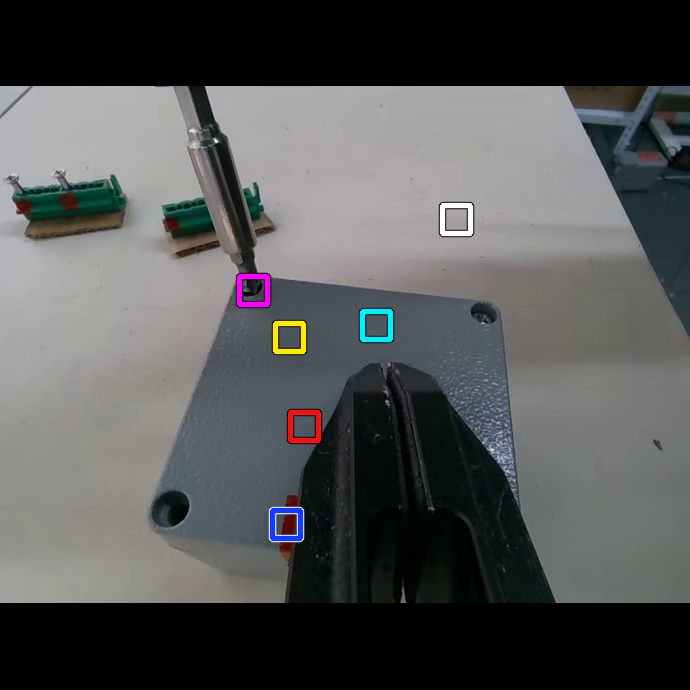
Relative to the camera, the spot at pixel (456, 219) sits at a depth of 22.8 centimeters.
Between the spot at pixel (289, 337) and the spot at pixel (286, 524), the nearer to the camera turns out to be the spot at pixel (286, 524).
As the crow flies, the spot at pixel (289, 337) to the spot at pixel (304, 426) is 2.5 centimeters.
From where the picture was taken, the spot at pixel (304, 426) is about 9.4 centimeters away.
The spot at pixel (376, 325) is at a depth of 11.2 centimeters.
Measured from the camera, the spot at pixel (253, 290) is 11.5 centimeters away.
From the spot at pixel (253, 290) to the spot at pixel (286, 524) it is 6.1 centimeters.
